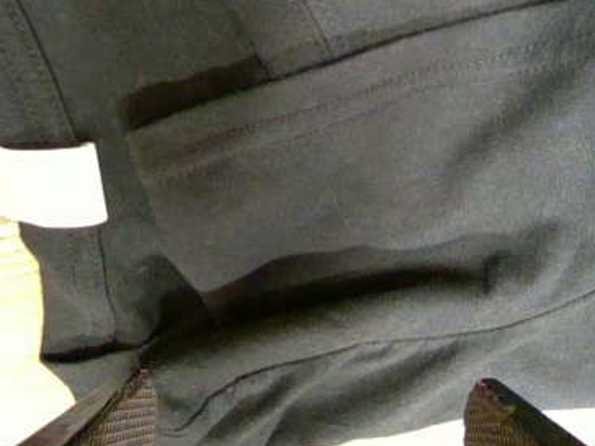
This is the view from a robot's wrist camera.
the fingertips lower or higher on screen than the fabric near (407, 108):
lower
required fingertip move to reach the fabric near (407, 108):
1.2 inches right, 1.1 inches up and 3.7 inches forward
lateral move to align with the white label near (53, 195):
3.5 inches left
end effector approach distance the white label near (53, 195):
3.7 inches
